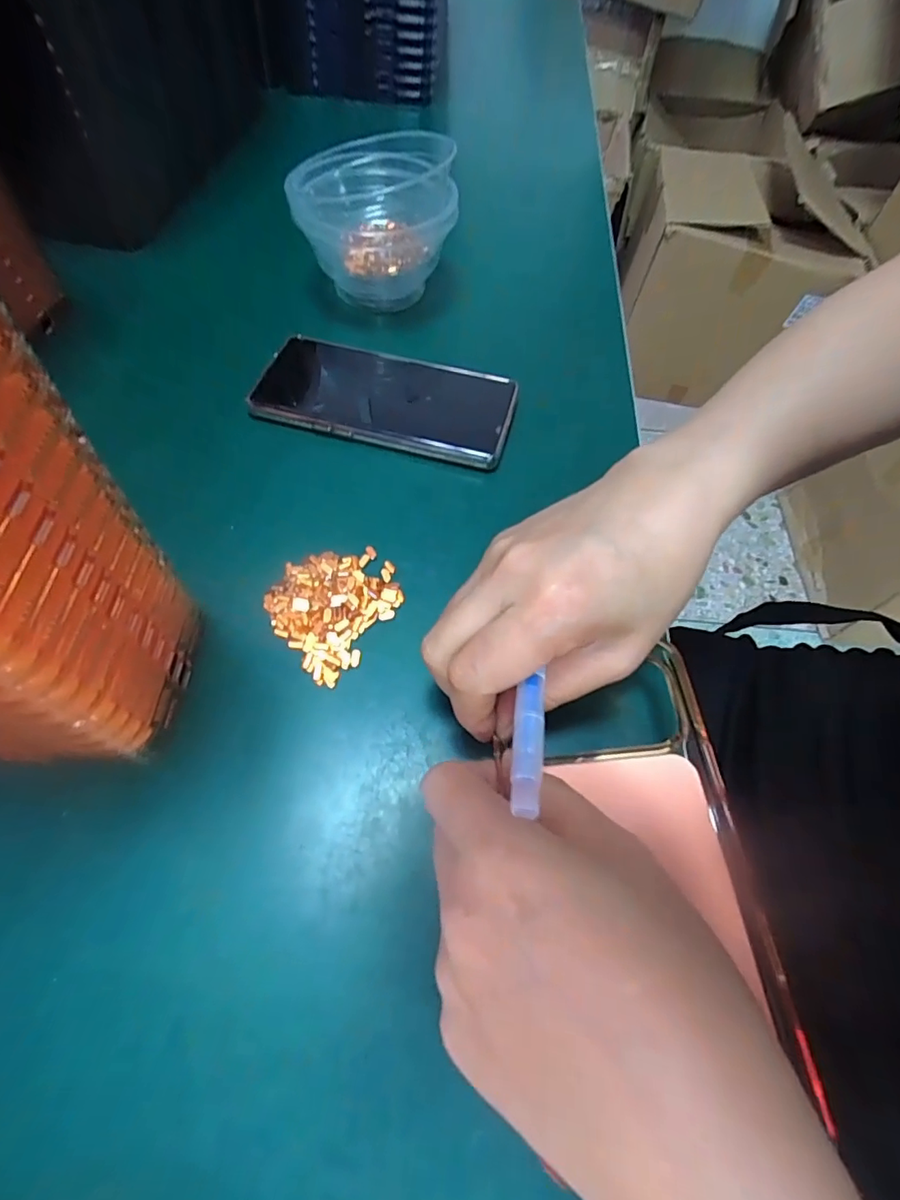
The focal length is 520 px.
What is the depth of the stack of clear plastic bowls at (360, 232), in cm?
36.8
